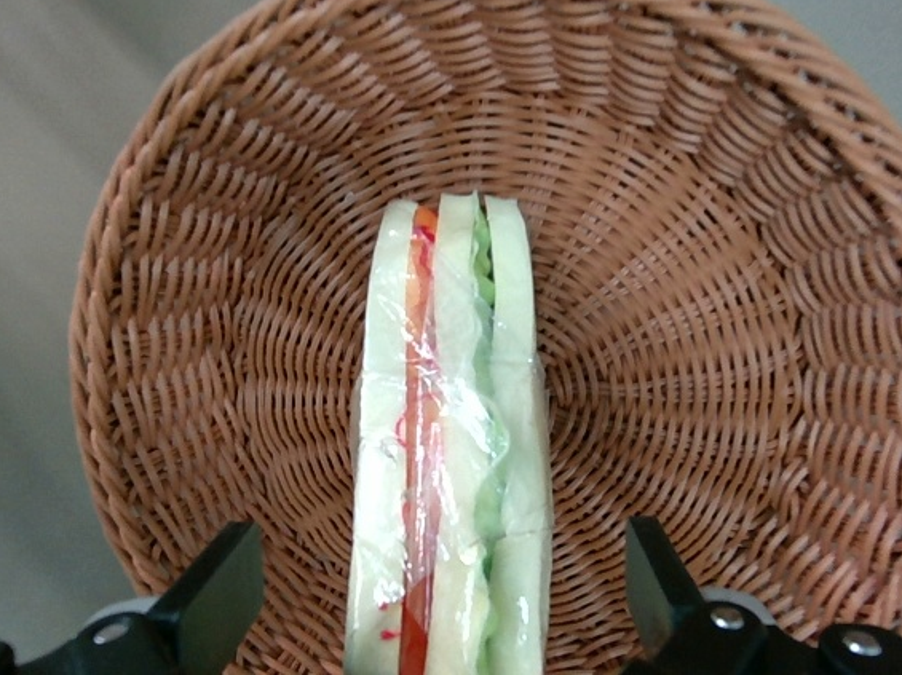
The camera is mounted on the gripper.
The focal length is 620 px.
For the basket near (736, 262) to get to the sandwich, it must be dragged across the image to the left.
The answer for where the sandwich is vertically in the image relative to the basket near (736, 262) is down.
